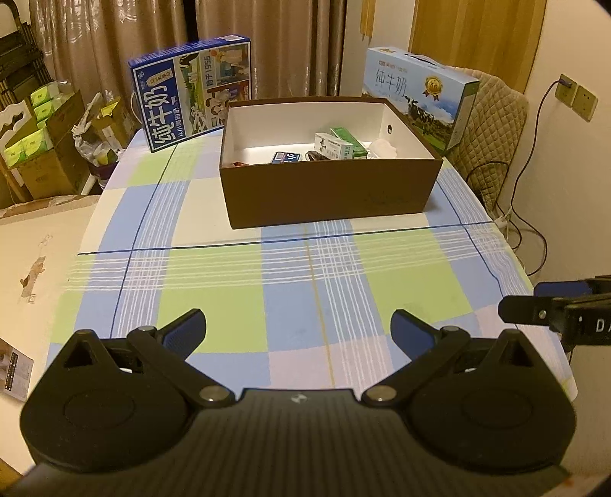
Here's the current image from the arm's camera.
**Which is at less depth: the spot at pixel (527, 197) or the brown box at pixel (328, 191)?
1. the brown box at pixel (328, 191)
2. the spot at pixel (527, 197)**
1.

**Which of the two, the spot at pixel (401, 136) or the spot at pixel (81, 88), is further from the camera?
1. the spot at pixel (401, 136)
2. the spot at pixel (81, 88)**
2.

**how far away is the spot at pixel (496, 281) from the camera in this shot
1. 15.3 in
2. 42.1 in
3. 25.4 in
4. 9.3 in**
1.

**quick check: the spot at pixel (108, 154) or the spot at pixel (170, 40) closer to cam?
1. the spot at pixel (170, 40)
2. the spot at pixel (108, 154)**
2.

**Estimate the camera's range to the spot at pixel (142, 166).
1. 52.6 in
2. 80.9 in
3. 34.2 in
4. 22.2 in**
4.

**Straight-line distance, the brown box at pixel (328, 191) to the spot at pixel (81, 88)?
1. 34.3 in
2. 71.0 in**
2.

